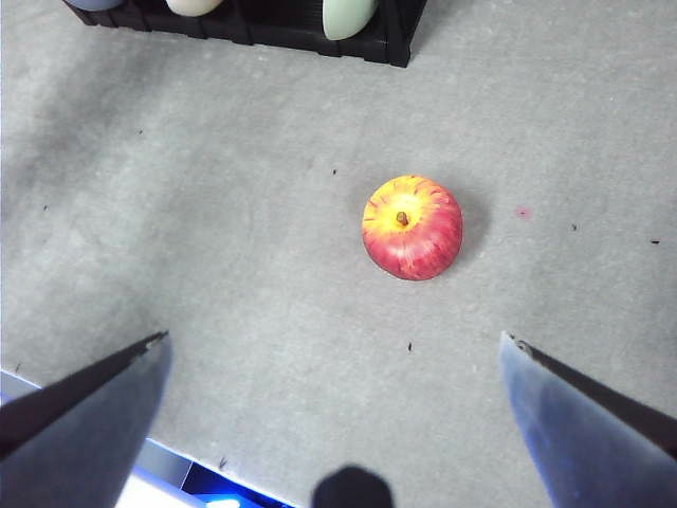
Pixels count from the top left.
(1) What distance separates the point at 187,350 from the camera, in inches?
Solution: The point at 187,350 sits about 15.4in away.
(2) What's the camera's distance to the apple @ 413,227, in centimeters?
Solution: Roughly 32.0cm.
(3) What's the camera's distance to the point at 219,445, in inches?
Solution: 14.2in.
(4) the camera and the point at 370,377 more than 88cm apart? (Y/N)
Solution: N
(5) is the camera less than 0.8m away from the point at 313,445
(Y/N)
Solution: Y
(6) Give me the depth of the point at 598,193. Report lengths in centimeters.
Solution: Maybe 35.5cm.
